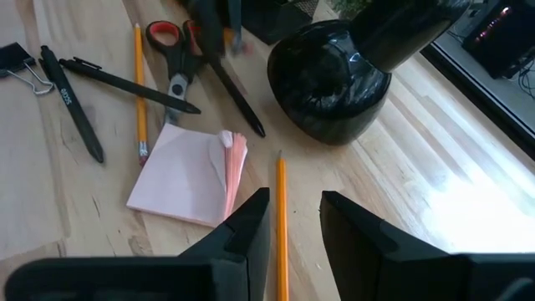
Projected onto the approach axis, the distance from the fingertips to the scissors at pixel column 175, row 50 comes to 0.214m.
Lining up the fingers on the scissors at pixel column 175, row 50 means moving them 0.117m left and 0.055m up.
